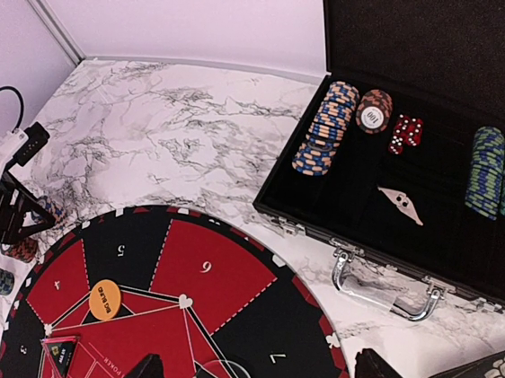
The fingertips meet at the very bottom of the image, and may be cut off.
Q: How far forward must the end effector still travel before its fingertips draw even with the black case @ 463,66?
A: 9.3 inches.
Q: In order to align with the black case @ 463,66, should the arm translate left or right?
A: Right.
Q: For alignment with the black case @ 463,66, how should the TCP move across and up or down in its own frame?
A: 8.8 inches to the right, 4.6 inches up.
